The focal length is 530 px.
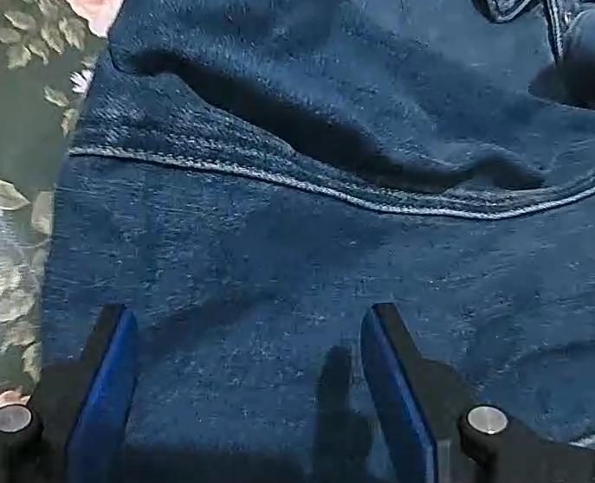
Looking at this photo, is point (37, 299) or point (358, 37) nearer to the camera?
point (37, 299)

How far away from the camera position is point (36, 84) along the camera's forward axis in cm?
15.6

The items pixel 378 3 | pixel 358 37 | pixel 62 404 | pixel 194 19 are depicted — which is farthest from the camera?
pixel 378 3

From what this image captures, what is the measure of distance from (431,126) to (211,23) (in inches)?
3.07

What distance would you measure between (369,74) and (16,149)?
0.110 m

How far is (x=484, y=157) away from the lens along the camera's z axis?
173 mm

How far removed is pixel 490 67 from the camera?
217 millimetres

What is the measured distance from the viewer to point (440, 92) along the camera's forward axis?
17.0 cm

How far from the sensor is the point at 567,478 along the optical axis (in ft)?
0.229

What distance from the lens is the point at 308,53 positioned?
14.4 cm

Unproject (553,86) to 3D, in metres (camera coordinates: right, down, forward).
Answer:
(0.122, -0.069, 0.221)

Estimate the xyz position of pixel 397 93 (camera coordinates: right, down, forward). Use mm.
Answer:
(31, -45, 159)

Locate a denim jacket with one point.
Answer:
(423, 215)

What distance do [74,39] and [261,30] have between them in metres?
0.084

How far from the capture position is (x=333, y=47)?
0.491ft

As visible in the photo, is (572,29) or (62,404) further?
(572,29)

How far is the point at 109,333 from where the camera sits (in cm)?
10.0

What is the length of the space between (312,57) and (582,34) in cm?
15.2
